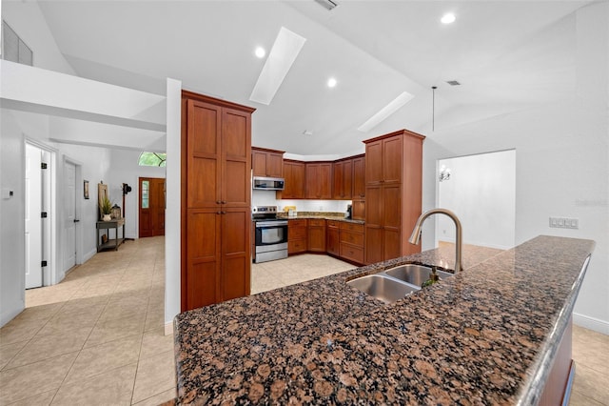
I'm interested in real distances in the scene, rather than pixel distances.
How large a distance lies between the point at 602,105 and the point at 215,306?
12.7ft

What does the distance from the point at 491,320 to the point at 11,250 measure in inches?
169

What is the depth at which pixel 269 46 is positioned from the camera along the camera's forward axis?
301cm

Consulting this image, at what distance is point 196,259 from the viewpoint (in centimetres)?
242

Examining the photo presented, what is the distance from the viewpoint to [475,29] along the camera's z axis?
241 cm

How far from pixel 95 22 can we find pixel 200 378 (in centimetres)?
377

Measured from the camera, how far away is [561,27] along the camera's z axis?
2.33m

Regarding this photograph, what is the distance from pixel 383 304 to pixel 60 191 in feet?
16.4

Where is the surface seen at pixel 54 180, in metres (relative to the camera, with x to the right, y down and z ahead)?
(-3.82, -0.34, 3.47)

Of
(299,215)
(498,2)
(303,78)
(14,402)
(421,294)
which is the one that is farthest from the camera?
(299,215)

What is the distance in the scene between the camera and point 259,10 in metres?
2.57

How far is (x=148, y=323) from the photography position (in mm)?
2475

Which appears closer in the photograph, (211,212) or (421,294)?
(421,294)

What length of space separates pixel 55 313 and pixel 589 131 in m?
6.21

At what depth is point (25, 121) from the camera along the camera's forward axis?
2807 millimetres

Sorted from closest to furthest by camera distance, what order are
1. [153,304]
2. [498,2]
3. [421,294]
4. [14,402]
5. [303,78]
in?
[421,294] < [14,402] < [498,2] < [153,304] < [303,78]

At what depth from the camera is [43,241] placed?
345cm

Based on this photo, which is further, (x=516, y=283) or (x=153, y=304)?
(x=153, y=304)

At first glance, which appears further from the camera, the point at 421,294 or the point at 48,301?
the point at 48,301

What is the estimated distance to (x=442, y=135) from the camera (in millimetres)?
3584

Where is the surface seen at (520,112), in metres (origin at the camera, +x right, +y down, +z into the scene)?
(2.66, -1.11, 2.79)

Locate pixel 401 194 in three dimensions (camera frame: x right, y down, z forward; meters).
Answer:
(1.50, -0.13, 3.54)

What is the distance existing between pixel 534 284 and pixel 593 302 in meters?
2.80
